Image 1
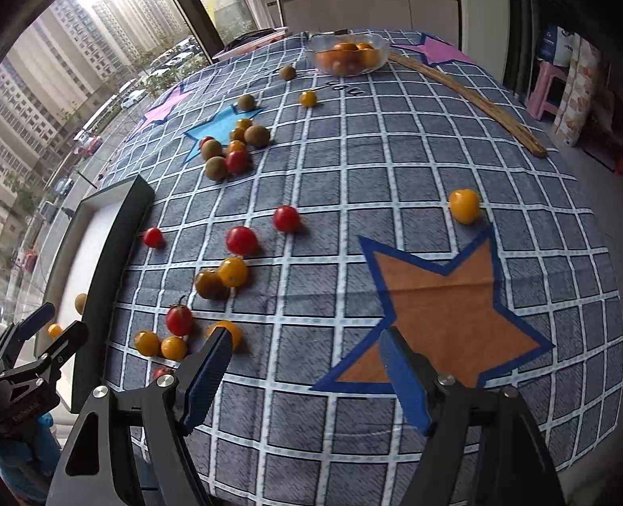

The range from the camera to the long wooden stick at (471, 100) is 0.215 meters.
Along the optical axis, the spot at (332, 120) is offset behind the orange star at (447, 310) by 0.106 meters.
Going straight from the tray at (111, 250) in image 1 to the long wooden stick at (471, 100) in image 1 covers 0.458 meters.
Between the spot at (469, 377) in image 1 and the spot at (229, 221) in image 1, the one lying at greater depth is the spot at (229, 221) in image 1.
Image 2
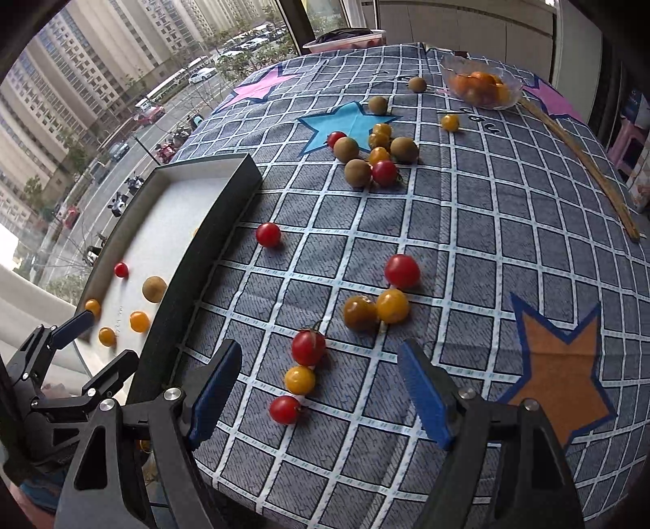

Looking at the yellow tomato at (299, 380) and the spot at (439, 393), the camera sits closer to the spot at (439, 393).
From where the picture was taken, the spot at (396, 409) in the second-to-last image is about 0.114 meters away.
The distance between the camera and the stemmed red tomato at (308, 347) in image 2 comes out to 0.149 meters.
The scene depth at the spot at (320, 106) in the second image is 0.305 meters.
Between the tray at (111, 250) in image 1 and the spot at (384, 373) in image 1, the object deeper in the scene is the tray at (111, 250) in image 1.
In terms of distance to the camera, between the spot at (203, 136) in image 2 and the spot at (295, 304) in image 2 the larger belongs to the spot at (203, 136) in image 2.
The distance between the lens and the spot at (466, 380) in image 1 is 0.111 meters.
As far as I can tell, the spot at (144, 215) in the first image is 0.250 meters from the camera.
